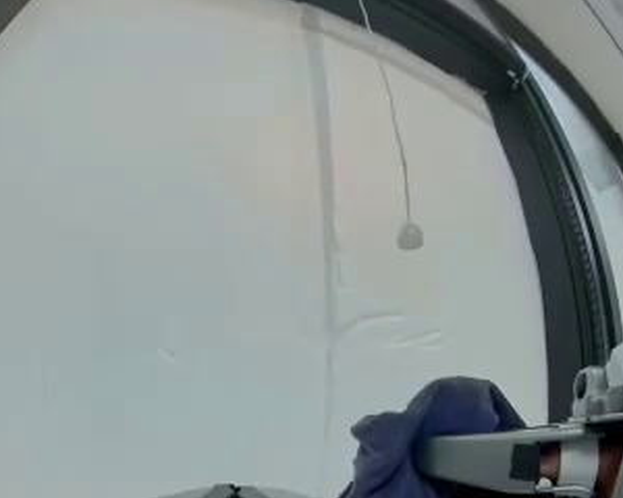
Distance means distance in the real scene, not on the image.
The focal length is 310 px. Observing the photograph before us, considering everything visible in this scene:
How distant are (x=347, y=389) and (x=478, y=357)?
19.0cm

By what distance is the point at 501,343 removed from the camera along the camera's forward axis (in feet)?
1.230

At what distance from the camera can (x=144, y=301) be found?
0.200m

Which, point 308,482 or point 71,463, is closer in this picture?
point 71,463

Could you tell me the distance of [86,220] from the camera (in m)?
0.205

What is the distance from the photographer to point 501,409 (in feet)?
0.657

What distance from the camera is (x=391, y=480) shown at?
0.144 meters

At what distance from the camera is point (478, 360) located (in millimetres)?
342

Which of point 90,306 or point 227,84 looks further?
point 227,84

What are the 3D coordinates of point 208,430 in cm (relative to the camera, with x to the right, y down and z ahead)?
(-6.8, 12.4, 18.2)

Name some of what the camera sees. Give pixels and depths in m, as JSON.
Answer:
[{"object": "cloth", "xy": [418, 430], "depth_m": 0.170}]

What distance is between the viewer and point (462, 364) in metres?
0.325

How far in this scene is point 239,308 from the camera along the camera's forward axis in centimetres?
23.2

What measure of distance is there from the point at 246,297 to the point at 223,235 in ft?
0.182

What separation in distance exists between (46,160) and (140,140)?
8.3 centimetres

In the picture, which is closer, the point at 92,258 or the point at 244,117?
the point at 92,258

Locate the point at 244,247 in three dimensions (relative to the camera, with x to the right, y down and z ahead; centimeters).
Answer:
(-5.4, -0.2, 25.6)

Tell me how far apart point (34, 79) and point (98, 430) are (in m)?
0.344
